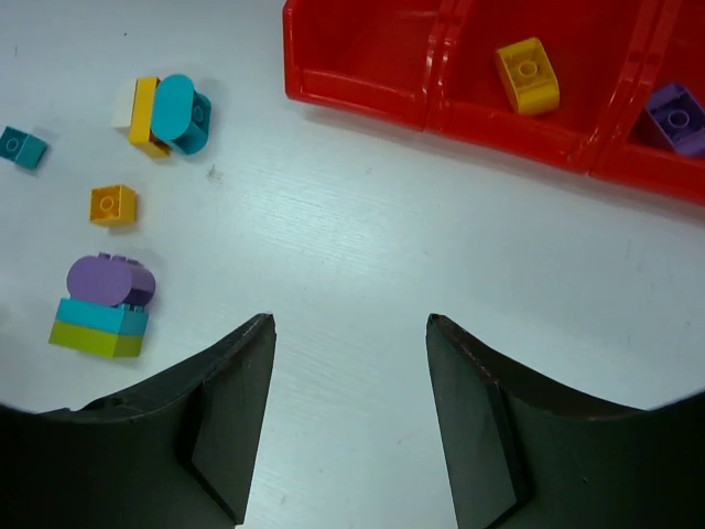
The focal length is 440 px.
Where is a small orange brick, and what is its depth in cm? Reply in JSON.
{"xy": [114, 204], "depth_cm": 37.7}
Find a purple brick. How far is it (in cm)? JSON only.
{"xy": [674, 116], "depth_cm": 30.2}
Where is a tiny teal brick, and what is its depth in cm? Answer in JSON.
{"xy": [21, 147], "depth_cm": 41.0}
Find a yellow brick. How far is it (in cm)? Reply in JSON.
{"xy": [527, 75], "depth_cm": 32.3}
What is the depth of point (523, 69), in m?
0.330
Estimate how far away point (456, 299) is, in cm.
32.7
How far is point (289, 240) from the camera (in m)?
0.362
